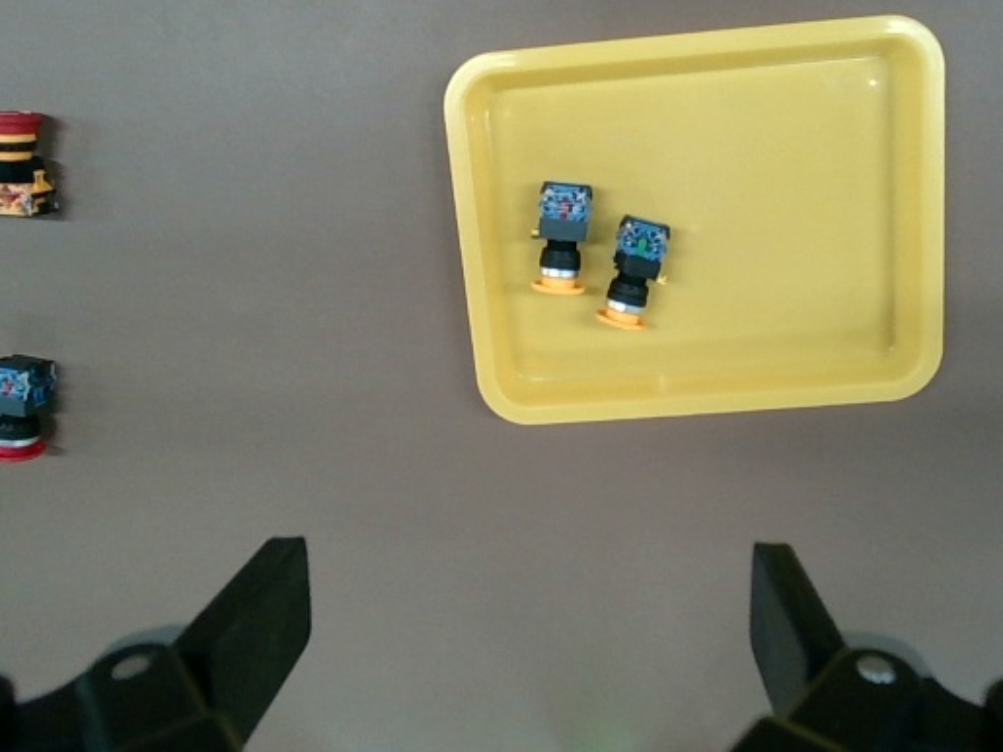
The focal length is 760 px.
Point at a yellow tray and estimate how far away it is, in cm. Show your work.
Position in the image: (781, 143)
Edges: (460, 243), (941, 203)
Size in the image = √((941 - 460)² + (243 - 203)²) = 483 px
Real size ≈ 33.4 cm
Distance = focal length × real size / size in the image = 760 × 33.4 / 483 = 52.6 cm
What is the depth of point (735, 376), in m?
0.567
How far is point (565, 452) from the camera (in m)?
0.589
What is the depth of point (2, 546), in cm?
63.2
